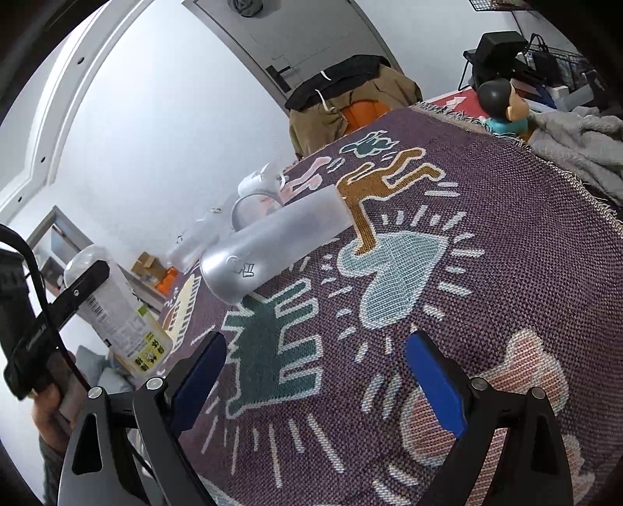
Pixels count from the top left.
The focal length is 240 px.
Q1. I'm about to grab the frosted cup near column 236, row 266. How wide is it (cm)?
A1. 6.3 centimetres

Q2. I'm wondering how far the patterned purple cloth near column 474, row 245 is from the frosted cup near column 236, row 266. Use cm.
A2. 23.9 centimetres

Q3. Is the patterned purple cloth near column 474, row 245 nearer to the camera than the frosted cup near column 236, row 266, or the other way round?
A3. the patterned purple cloth

